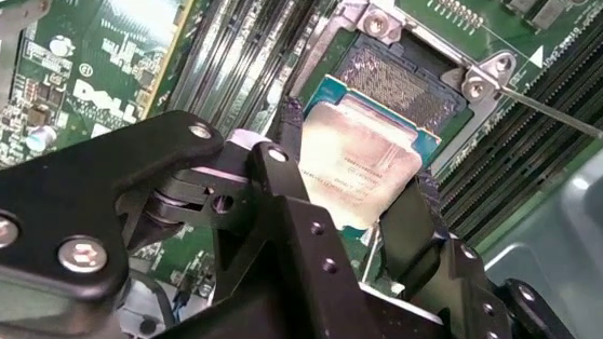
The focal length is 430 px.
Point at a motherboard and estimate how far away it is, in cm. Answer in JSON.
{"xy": [212, 27], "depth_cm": 15.6}
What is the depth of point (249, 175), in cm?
10.8
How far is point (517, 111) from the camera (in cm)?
17.0
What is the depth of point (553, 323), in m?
0.10
